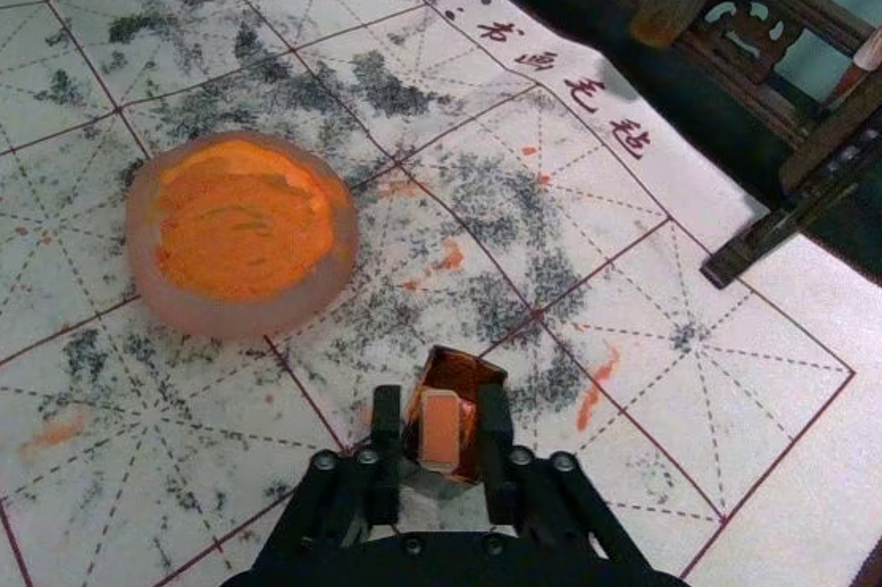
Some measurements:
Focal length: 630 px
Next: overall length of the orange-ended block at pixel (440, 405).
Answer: 0.7 in.
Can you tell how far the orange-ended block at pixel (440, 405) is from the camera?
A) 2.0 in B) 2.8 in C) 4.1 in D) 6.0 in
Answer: D)
